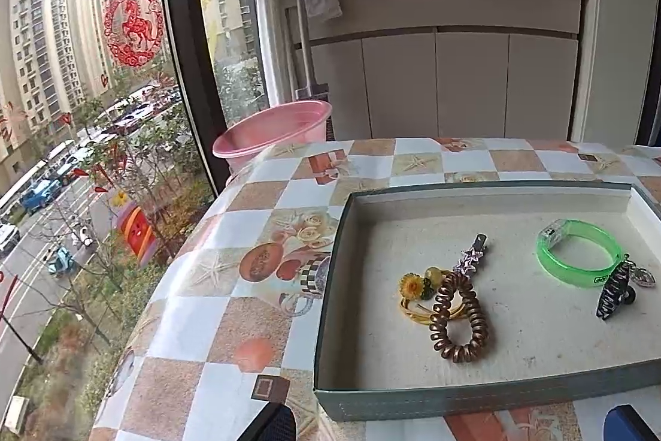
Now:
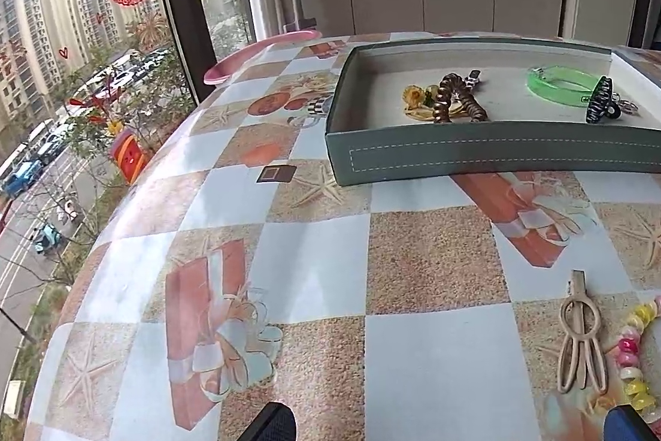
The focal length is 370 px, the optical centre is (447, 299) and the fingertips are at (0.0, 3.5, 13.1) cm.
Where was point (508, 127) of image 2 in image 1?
[506, 387]
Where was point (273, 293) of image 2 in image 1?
out of view
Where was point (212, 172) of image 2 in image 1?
[207, 368]
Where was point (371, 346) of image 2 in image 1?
out of view
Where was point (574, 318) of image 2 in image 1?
out of view
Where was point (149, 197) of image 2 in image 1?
[149, 383]
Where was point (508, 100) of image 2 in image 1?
[515, 282]
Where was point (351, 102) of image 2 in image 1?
[343, 311]
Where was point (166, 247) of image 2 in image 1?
out of view
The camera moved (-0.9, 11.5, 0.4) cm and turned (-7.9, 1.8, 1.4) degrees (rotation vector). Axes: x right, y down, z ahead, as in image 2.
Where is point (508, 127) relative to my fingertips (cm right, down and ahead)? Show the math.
Match in image 1: (506, 387)
Lens distortion: too large to triangulate
Estimated depth ≈ 19.0 cm
Right of the camera ≈ 3.4 cm
Down from the camera ≈ -9.7 cm
Offset = (right, down, depth) - fingertips = (3.4, -9.7, 19.0) - (0.0, 3.5, 13.1) = (3.4, -13.2, 5.9) cm
Is that point where the fingertips would close? no
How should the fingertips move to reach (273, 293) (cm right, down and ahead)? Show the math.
Match in image 1: out of view, so can't triangulate
Estimated depth ≈ 16.2 cm
Right of the camera ≈ -8.3 cm
Down from the camera ≈ -0.3 cm
Offset = (right, down, depth) - fingertips = (-8.3, -0.3, 16.2) - (0.0, 3.5, 13.1) = (-8.3, -3.8, 3.1) cm
Is that point where the fingertips would close? no
